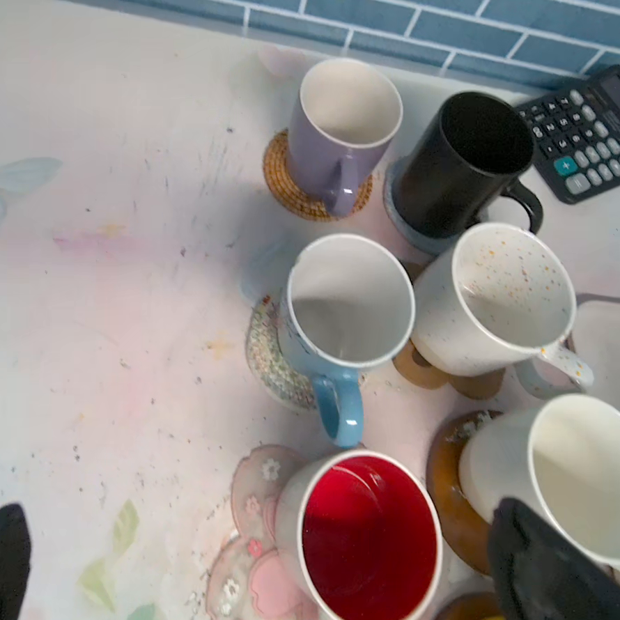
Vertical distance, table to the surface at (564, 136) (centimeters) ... 2.3
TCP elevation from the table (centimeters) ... 27.0
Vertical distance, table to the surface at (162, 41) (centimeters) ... 0.0
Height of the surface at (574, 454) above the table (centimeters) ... 6.7
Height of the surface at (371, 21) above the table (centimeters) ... 2.1
